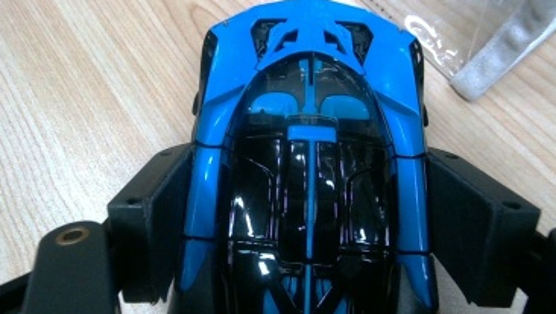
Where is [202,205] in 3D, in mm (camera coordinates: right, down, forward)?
(-18, 11, 78)

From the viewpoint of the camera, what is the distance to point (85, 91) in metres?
0.125

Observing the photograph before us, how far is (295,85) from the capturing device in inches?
3.37

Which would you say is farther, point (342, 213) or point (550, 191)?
point (550, 191)

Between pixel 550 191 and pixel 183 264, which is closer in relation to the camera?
pixel 183 264

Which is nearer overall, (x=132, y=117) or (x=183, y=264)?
(x=183, y=264)

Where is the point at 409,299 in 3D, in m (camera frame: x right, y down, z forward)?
(0.027, 0.030, 0.069)

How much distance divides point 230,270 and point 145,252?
0.77 inches

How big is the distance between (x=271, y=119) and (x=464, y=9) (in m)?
0.104

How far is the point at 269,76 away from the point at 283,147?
21 mm

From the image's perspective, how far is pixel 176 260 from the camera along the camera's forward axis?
2.94 inches

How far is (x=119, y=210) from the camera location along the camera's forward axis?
0.195 feet

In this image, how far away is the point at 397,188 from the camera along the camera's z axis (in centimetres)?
7.8

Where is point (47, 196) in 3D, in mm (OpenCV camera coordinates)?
(-79, 14, 112)

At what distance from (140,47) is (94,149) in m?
0.045

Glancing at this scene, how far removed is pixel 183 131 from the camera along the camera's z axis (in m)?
0.118

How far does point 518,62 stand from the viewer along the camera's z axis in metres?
0.124

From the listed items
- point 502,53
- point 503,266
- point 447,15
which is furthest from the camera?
point 447,15

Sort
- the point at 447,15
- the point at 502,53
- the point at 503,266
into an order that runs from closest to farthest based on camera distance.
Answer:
the point at 503,266 < the point at 502,53 < the point at 447,15

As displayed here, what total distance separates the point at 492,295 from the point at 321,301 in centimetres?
3.4

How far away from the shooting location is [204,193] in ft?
0.257

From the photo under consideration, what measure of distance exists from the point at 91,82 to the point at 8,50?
0.139 feet

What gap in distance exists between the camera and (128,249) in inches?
2.44
